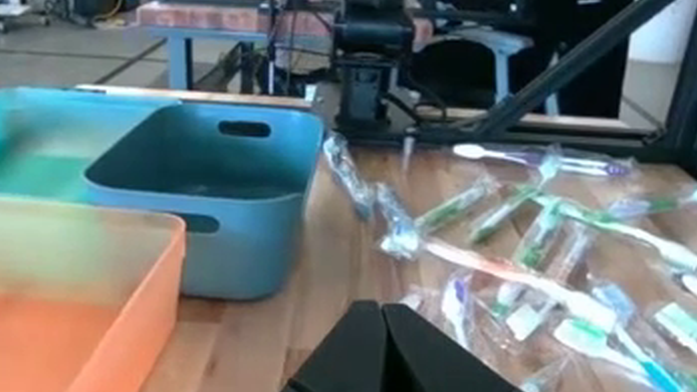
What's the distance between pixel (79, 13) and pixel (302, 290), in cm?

572.5 centimetres.

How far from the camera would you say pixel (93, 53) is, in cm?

484.6 centimetres.

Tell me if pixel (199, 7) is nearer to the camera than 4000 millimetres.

Yep.

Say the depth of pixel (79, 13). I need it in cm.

546.4 centimetres.

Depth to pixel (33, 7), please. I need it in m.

5.565 metres.

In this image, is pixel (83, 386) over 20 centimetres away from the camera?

Yep.

